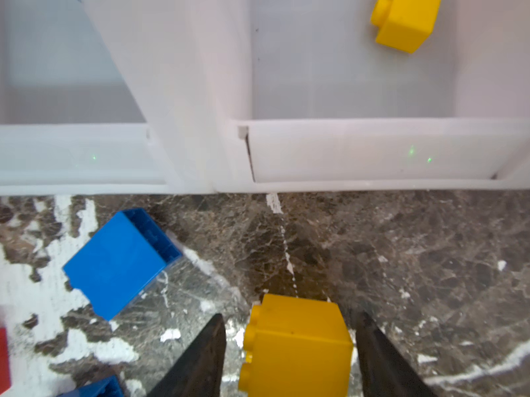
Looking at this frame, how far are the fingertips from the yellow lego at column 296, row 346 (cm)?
Around 1.0 cm.
